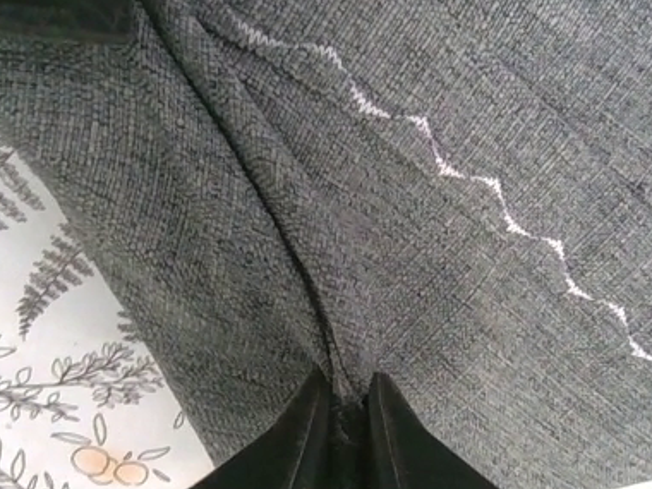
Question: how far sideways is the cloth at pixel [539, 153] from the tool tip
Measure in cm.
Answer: right: 4

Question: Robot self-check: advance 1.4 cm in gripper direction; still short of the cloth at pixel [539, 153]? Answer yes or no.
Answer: Yes

